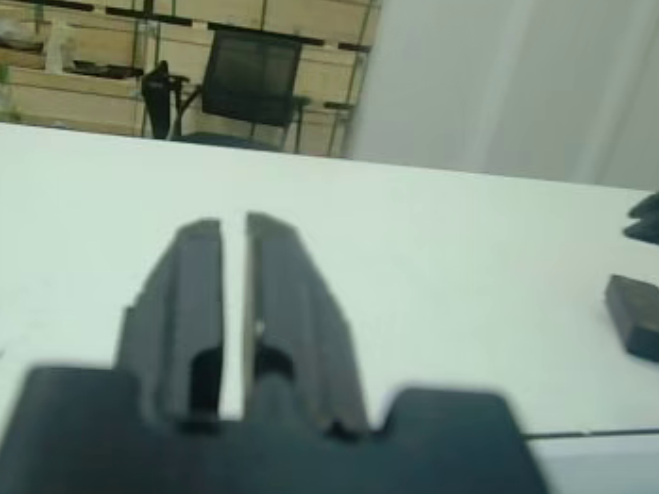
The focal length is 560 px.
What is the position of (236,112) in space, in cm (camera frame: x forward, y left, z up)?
(237.2, 39.3, 57.6)

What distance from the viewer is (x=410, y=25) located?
8.473 ft

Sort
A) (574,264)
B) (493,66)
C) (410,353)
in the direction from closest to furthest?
1. (410,353)
2. (574,264)
3. (493,66)

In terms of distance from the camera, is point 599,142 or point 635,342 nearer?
point 635,342

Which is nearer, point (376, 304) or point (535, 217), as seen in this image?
point (376, 304)

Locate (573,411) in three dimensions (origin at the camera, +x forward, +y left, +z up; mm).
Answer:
(257, -102, -71)

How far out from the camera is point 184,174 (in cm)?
51.6

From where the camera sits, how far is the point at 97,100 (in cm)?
239.6

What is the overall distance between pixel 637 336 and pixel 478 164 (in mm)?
2608

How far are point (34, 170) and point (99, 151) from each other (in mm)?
106

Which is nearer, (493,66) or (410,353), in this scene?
(410,353)

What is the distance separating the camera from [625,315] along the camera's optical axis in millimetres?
344

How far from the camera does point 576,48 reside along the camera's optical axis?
2.748 m

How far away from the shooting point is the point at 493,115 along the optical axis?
9.129 feet

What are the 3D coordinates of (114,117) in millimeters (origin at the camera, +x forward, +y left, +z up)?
(2431, 969, 592)

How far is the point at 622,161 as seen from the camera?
2.862 m

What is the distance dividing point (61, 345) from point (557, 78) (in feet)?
9.526

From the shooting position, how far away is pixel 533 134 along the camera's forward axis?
284.2cm

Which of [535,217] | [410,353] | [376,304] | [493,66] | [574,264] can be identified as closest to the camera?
[410,353]

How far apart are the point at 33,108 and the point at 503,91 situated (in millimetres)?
2127

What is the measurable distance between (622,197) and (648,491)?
2.067 feet

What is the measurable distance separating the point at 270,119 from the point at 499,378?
2.223 m

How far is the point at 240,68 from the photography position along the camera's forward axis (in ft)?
7.718
